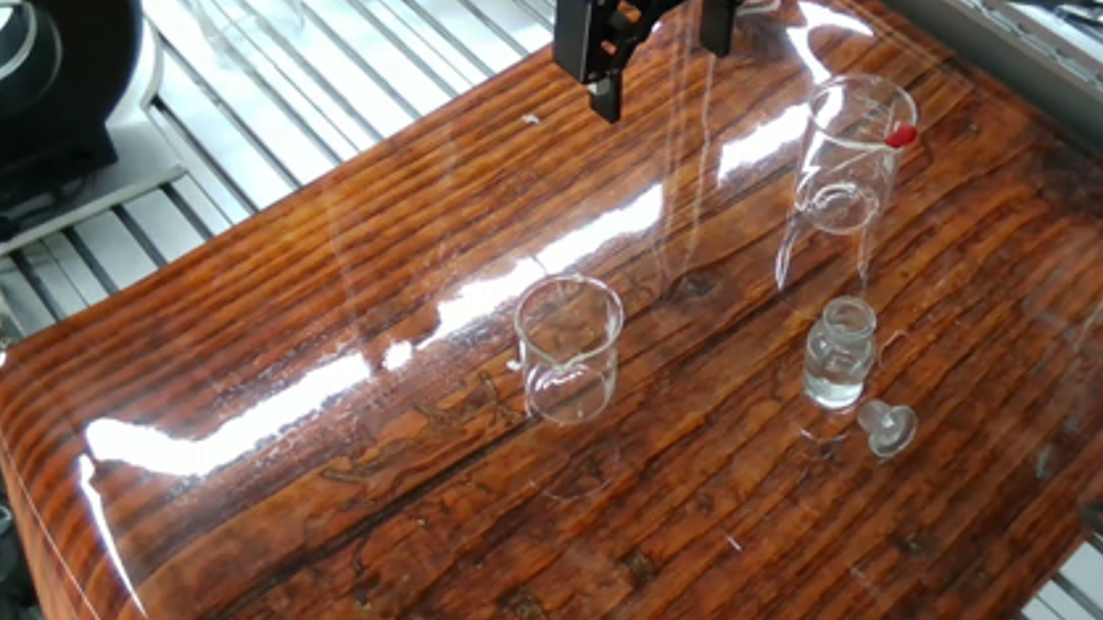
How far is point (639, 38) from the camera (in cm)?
67.6
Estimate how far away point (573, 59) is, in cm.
67.2
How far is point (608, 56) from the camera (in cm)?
67.9
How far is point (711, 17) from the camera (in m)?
0.746
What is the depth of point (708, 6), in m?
0.743
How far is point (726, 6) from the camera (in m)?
0.731
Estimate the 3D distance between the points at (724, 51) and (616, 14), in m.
0.102
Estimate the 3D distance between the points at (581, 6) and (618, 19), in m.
0.039
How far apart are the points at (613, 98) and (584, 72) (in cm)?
4.0
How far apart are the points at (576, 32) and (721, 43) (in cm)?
13.0
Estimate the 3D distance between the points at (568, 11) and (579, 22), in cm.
1.0
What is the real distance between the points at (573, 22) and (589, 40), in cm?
1.3
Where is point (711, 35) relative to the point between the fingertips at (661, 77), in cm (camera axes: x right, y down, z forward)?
3.1, -2.8, 1.1
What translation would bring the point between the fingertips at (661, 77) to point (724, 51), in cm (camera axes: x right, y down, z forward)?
3.9, -1.8, 0.9
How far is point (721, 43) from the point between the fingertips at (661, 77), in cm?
4.4
